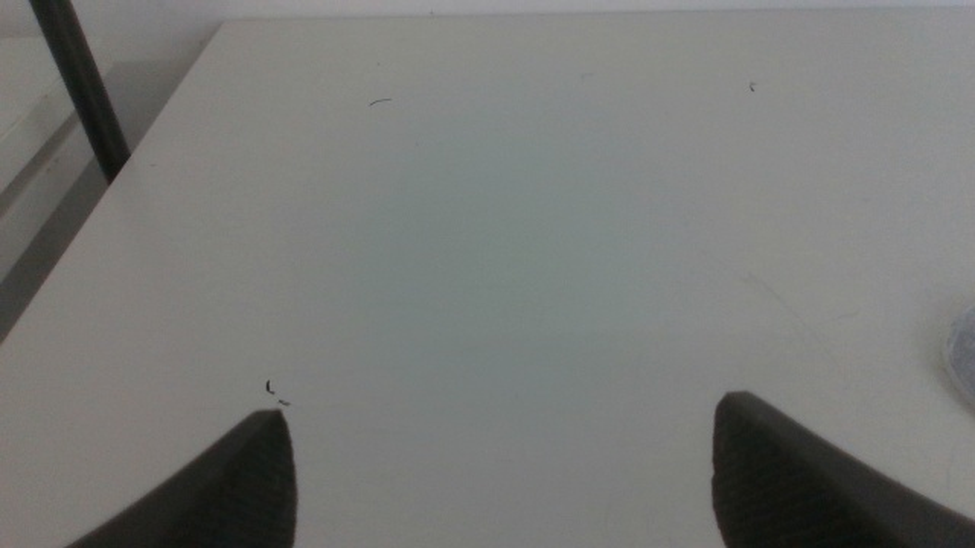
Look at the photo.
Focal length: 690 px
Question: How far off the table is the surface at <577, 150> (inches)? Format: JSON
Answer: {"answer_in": 0.0}

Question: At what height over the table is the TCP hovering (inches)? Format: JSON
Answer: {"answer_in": 4.4}

